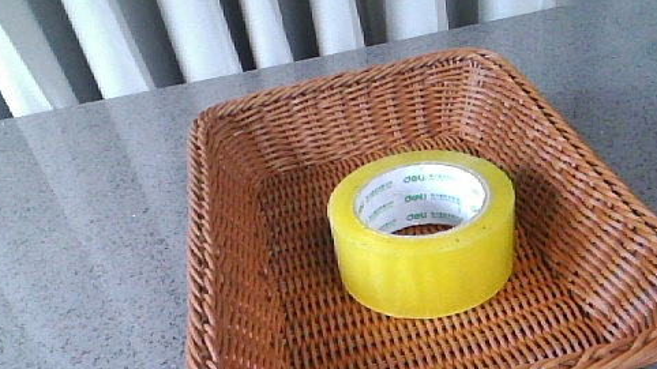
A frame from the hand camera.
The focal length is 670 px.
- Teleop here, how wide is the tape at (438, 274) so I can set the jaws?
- ~101 millimeters
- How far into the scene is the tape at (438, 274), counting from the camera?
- ~360 millimeters
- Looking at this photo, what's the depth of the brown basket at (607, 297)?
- ~359 millimeters
